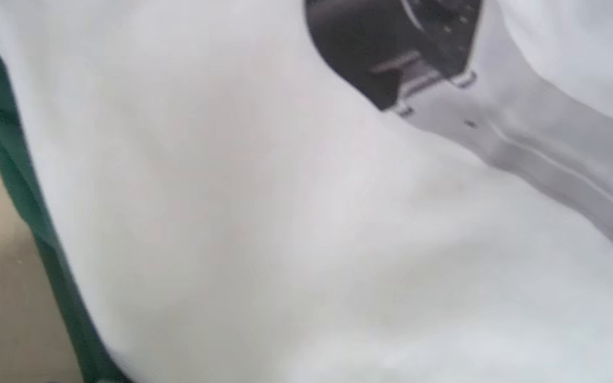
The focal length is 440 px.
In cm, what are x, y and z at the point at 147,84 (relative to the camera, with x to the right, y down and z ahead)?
(-4.9, -3.1, 12.9)

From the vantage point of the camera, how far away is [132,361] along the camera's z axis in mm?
119

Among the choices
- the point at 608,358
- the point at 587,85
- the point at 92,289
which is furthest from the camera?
the point at 587,85

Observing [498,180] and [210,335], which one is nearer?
[210,335]

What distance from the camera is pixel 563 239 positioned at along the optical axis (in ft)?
0.46

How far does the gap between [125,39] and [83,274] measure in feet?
0.22

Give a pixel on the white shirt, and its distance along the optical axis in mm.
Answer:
[235, 211], 130 mm

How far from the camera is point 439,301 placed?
0.449 feet

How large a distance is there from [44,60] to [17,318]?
0.10m

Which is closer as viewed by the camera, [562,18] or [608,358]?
[608,358]

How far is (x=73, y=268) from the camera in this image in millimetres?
117

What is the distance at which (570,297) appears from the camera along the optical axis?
5.43 inches

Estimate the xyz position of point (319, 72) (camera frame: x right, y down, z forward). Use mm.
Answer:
(3, -35, 139)

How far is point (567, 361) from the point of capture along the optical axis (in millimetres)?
137

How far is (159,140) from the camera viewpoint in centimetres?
12.7

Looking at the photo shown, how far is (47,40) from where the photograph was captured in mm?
125

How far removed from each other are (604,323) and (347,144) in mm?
86
